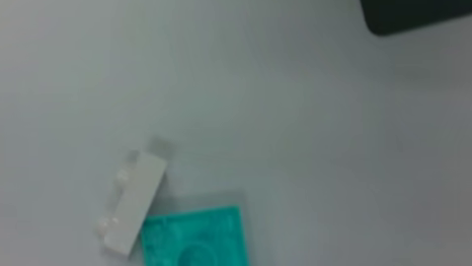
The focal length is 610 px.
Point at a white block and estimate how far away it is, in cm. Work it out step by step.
Location: (120, 229)
Edge pixels: (109, 248), (150, 154)
Size in the image = √((150 − 109)² + (248 − 154)²) = 103 px
Physical size ≈ 3.1 cm
Distance = focal length × physical size ÷ size in the image = 610 × 3.1 ÷ 103 = 18.4 cm
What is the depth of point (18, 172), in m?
0.199
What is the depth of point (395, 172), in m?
0.209
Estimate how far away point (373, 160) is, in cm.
21.0
